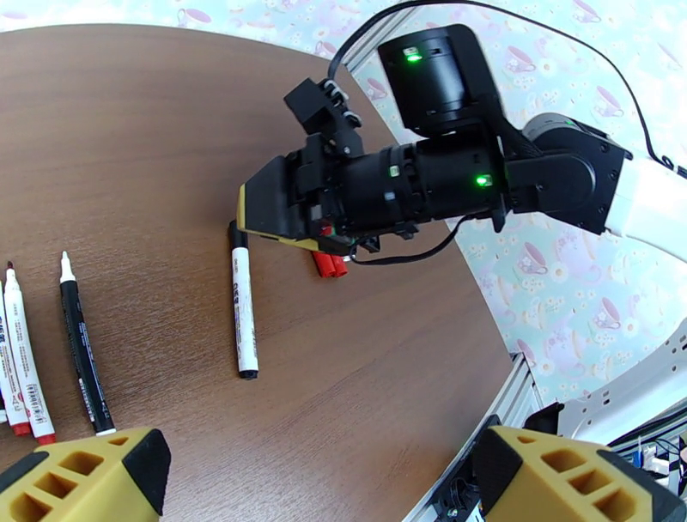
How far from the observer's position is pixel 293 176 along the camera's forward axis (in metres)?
0.250

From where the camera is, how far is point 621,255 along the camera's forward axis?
0.467 m

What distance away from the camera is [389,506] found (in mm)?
295

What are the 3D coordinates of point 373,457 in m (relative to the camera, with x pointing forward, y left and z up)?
(0.314, -0.046, -0.177)

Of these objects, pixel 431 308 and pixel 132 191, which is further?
pixel 431 308

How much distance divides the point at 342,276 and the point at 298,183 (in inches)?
6.92

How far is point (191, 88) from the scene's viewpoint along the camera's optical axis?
0.377m

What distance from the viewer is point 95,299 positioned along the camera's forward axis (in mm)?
224

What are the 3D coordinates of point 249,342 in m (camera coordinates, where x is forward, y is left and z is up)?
(0.276, 0.060, -0.054)

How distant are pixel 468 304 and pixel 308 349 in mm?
331

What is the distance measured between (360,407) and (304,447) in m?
0.076

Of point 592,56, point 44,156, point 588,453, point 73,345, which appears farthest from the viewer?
point 592,56

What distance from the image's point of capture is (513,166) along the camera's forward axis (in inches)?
6.81

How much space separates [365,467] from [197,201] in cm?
29.5

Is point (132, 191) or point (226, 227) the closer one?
point (132, 191)

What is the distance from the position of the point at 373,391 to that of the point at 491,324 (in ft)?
1.071

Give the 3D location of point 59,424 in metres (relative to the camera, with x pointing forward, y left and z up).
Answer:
(0.169, 0.176, -0.100)

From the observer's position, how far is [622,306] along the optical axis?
47.6 centimetres

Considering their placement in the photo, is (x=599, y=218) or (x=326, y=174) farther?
(x=326, y=174)

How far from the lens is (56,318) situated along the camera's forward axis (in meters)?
0.198

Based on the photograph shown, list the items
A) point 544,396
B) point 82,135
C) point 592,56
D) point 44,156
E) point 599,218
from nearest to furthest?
point 599,218 → point 44,156 → point 82,135 → point 592,56 → point 544,396

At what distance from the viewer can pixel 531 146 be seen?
0.170 meters
